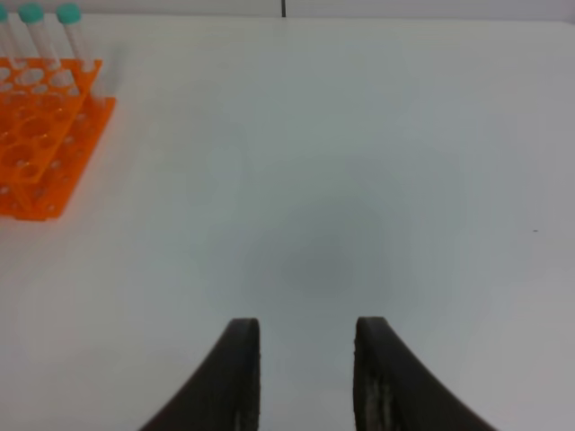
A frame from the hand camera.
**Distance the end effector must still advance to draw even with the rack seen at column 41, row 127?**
34.7 centimeters

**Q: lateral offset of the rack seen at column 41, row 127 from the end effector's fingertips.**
Left 20.4 centimeters

